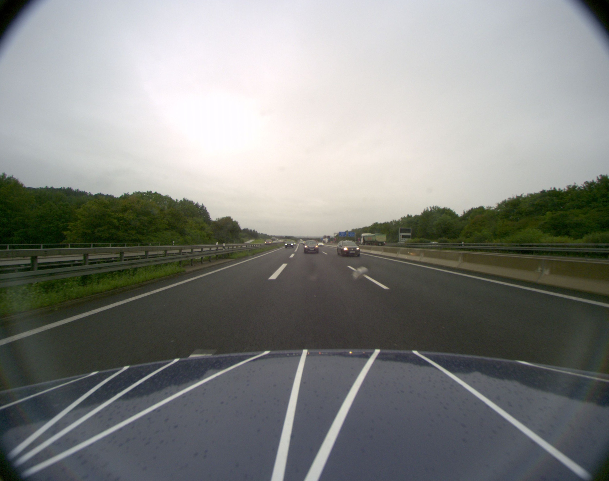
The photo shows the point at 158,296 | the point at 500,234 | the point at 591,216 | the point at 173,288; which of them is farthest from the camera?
the point at 500,234

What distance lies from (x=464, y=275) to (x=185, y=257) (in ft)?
46.1

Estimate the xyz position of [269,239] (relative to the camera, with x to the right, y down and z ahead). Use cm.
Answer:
(-1238, -116, 7245)

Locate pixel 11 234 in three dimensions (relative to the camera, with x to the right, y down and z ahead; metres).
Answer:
(-76.00, -2.13, 55.19)

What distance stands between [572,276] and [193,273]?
15.1 m

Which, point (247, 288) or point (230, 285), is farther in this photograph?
point (230, 285)

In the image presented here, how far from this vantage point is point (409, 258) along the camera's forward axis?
1525 cm

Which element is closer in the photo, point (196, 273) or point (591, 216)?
point (196, 273)

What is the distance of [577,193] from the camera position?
40786mm

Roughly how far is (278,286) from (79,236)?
1422 inches

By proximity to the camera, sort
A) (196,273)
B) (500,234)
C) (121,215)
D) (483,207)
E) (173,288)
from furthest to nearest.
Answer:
(483,207)
(500,234)
(121,215)
(196,273)
(173,288)

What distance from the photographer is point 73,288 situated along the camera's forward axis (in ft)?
20.2

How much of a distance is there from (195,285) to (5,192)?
85679 mm

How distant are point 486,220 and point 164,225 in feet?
254

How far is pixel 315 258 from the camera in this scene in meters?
19.7

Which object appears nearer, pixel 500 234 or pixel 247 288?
pixel 247 288

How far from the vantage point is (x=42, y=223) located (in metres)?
55.2

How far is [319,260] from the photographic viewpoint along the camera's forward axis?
17.7 m

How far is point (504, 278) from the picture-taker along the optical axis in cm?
782

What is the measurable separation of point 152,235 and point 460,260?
138 feet

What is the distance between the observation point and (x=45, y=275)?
6.23 m

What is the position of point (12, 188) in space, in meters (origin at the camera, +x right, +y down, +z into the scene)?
(-75.65, -14.10, 55.21)

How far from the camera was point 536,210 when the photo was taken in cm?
4647
